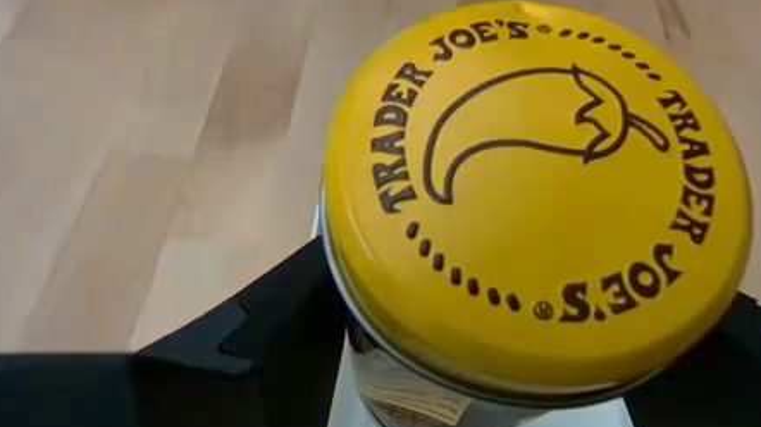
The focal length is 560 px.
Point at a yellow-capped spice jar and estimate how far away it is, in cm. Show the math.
Location: (536, 214)
Edge pixels: (443, 14), (601, 400)
Span in the image = sqrt((601 - 443)^2 + (400 - 14)^2) = 417 px
Physical span ≈ 4.6 cm
Depth = focal length * physical span / span in the image = 560 * 4.6 / 417 = 6.2 cm
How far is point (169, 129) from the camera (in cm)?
31.1
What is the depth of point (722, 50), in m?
0.369
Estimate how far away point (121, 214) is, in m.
0.279
